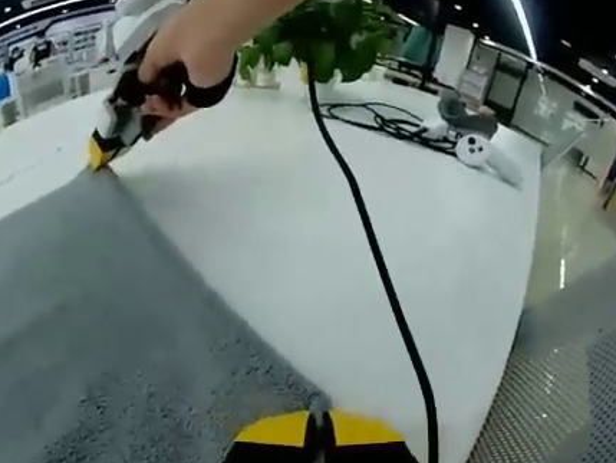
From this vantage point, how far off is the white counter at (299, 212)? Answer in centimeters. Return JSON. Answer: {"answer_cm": 26.5}
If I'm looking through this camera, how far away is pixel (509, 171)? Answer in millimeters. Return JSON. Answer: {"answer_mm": 454}
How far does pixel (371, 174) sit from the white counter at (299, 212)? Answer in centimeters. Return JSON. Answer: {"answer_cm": 13.6}
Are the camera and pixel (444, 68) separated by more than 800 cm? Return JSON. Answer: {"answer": false}
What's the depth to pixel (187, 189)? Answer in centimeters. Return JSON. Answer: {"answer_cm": 27.6}
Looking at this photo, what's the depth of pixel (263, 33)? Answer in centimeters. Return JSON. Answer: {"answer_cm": 56.8}
